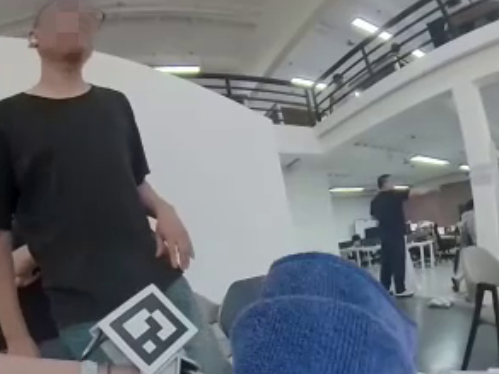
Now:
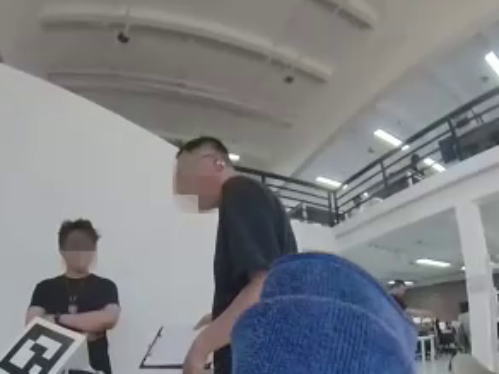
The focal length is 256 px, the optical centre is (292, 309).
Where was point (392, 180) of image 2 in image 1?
[376, 67]
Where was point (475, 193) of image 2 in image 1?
[475, 73]
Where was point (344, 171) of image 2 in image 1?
[321, 65]
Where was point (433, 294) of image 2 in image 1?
[429, 201]
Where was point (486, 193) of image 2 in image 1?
[486, 73]
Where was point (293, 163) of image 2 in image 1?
[262, 63]
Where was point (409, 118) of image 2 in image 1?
[390, 5]
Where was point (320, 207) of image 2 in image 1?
[297, 106]
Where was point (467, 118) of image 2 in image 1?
out of view
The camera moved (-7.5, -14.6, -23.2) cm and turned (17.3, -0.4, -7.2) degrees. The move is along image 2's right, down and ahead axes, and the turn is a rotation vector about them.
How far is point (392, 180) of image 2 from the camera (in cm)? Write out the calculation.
Match in image 1: (376, 67)
Lens distortion: too large to triangulate
Depth by eye: about 386.8 cm
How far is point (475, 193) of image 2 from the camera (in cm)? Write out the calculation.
Match in image 1: (475, 73)
Lens distortion: too large to triangulate
Depth by eye: about 241.4 cm
